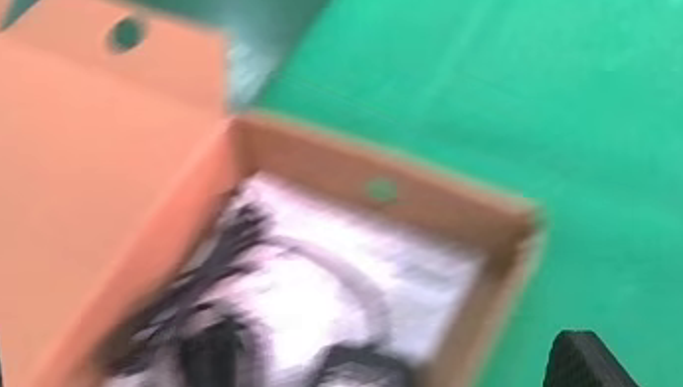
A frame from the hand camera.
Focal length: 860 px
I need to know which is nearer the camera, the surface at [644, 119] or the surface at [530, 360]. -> The surface at [530, 360]
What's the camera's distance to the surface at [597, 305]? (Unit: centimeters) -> 37.6 cm
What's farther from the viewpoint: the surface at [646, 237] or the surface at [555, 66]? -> The surface at [555, 66]
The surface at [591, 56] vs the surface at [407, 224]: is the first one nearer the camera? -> Nope
